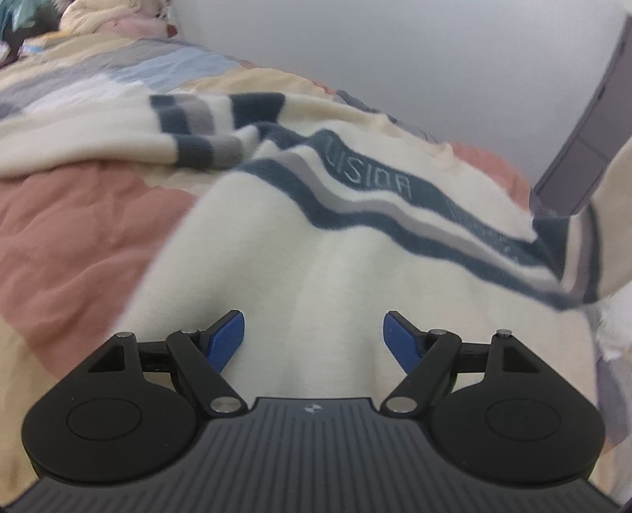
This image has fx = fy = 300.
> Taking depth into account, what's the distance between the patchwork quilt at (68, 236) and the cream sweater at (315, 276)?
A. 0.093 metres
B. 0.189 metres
B. 0.189 metres
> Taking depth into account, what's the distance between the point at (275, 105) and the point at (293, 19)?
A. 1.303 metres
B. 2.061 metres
A. 1.303 metres
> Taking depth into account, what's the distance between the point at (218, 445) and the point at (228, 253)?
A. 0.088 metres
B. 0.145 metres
B. 0.145 metres
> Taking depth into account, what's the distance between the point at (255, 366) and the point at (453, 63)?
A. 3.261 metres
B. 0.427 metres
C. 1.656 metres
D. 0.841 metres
C. 1.656 metres
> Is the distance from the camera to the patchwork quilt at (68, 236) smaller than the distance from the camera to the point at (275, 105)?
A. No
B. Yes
B. Yes
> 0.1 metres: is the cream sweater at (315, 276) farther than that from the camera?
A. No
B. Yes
B. Yes
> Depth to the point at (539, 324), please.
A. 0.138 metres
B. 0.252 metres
B. 0.252 metres
